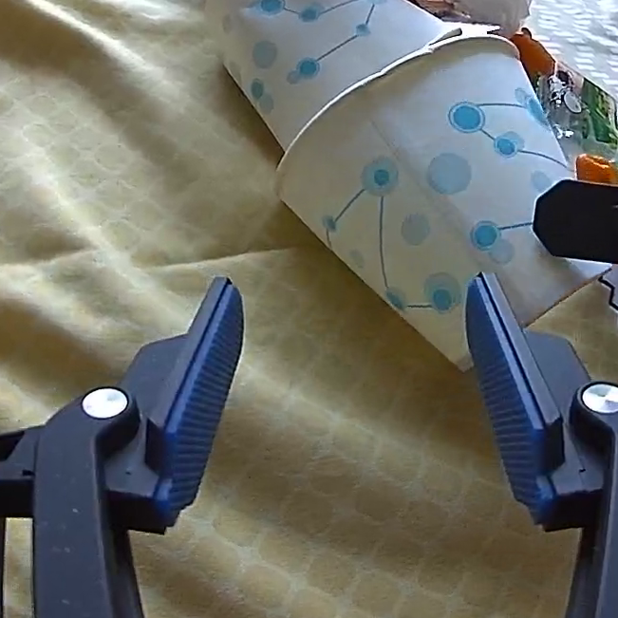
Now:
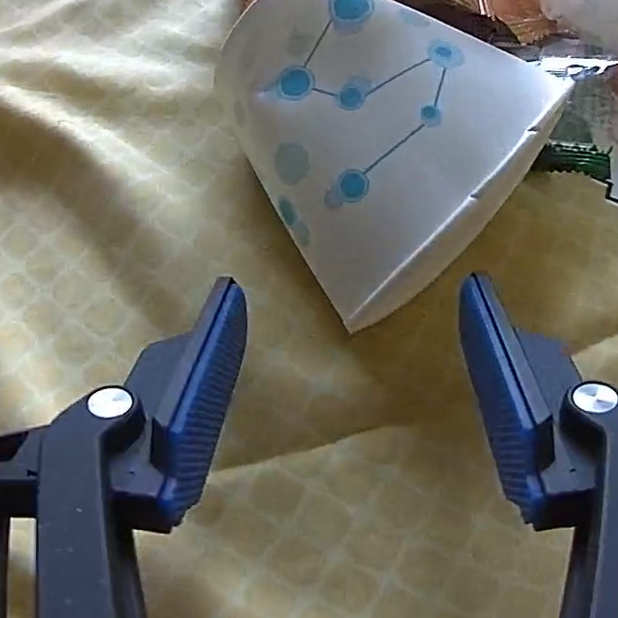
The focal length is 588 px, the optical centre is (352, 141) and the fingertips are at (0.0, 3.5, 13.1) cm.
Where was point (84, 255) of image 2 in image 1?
[97, 117]
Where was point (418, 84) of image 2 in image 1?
[355, 10]
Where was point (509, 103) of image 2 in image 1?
[414, 33]
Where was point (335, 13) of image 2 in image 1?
out of view
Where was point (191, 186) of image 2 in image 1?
[177, 81]
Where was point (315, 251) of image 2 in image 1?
[276, 111]
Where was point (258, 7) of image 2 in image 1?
out of view
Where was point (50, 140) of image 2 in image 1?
[72, 38]
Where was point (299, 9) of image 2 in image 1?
out of view
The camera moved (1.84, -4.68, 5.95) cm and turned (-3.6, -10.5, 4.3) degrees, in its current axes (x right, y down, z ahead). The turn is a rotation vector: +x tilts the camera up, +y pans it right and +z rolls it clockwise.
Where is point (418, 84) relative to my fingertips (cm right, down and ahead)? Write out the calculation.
Same point in image 1: (355, 10)
Lens distortion: small
Corrected for the turn = (355, 10) rotated by (3.6, 10.5, -4.3) degrees = (453, -36)
Shift in y = -36 - 84 = -120 px
Pixels from centre = -36 - 141 = -177 px
Depth = (focal length * move down - pixels from centre * move ahead) / shift = (588 * (-4.68) - (-177) * 5.95) / (-120) = (-2751.84 - (-1053.15)) / (-120) = -1698.69 / (-120) = 14.2 cm
Right of the camera = (x - centre x) * depth / focal length = (418 - 352) * 14.2 / 588 = 1.6 cm
Down from the camera = (y - centre y) * depth / focal length = (84 - 141) * 14.2 / 588 = -1.4 cm
From the fingertips = (right, down, depth) - fingertips = (1.6, -1.4, 14.2) - (0.0, 3.5, 13.1) = (1.6, -4.9, 1.1) cm
Between the fingers? no
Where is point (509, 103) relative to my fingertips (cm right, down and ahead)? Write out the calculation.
Same point in image 1: (414, 33)
Lens distortion: small
Corrected for the turn = (414, 33) rotated by (3.6, 10.5, -4.3) degrees = (518, -19)
Shift in y = -19 - 103 = -122 px
Pixels from centre = -19 - 141 = -160 px
Depth = (focal length * move down - pixels from centre * move ahead) / shift = (588 * (-4.68) - (-160) * 5.95) / (-122) = (-2751.84 - (-952)) / (-122) = -1799.84 / (-122) = 14.8 cm
Right of the camera = (x - centre x) * depth / focal length = (509 - 352) * 14.8 / 588 = 4.0 cm
Down from the camera = (y - centre y) * depth / focal length = (103 - 141) * 14.8 / 588 = -1.0 cm
From the fingertips = (right, down, depth) - fingertips = (4.0, -1.0, 14.8) - (0.0, 3.5, 13.1) = (4.0, -4.5, 1.7) cm
Between the fingers? no
